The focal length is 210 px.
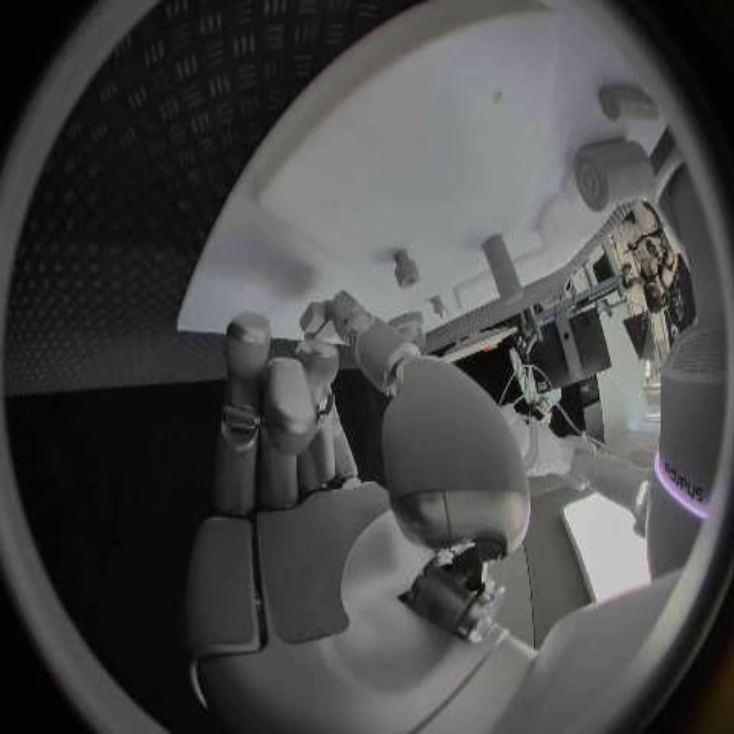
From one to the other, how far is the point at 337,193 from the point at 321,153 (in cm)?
1.5

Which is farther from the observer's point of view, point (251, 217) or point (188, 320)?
point (188, 320)

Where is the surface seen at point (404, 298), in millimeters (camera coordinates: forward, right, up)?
(206, 45, 56)

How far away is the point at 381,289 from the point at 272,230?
10.6 centimetres

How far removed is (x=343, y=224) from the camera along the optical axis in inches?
3.01

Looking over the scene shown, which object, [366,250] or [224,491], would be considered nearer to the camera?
[224,491]

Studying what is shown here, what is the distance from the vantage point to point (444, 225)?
0.305ft

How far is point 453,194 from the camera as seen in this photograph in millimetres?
74

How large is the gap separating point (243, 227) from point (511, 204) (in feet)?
0.453

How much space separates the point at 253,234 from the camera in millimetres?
79

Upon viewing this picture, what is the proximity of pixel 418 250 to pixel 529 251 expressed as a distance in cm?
17.5

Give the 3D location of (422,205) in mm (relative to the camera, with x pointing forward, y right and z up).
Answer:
(77, 27, 56)

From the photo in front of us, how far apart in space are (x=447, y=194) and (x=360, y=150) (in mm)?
46

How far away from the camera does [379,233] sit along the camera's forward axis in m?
0.088

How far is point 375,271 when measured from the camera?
11.8 centimetres

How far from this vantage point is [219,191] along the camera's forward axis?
59 millimetres

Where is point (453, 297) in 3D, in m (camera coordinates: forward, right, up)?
(0.247, 0.120, 0.071)

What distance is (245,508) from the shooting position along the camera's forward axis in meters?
0.072

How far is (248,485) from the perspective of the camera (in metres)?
0.075

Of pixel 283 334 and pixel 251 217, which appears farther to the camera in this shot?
pixel 283 334

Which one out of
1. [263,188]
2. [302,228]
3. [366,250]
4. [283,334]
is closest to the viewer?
[263,188]

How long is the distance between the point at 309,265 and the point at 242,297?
0.048m

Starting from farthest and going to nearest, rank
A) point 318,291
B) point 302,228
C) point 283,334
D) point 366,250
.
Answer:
point 283,334
point 318,291
point 366,250
point 302,228
